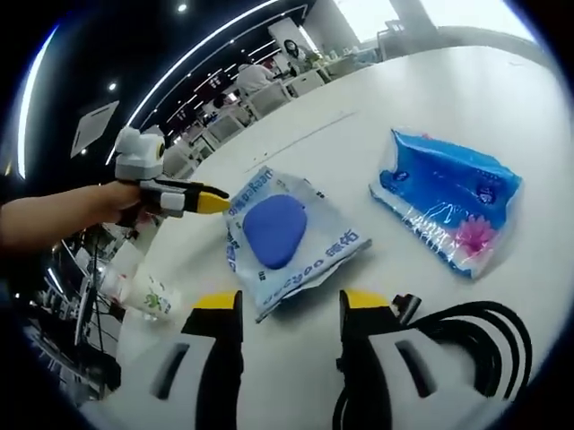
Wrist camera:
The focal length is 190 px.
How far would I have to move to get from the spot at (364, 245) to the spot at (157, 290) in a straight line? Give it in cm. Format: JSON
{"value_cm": 26.0}

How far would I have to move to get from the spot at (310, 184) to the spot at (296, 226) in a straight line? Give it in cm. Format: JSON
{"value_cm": 5.4}

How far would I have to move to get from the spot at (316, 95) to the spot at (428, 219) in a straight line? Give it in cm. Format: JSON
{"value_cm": 71.1}

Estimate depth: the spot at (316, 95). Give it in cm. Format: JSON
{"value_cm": 65.2}

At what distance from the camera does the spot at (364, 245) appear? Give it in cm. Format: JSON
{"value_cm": 13.0}

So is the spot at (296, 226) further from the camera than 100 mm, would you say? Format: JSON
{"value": true}

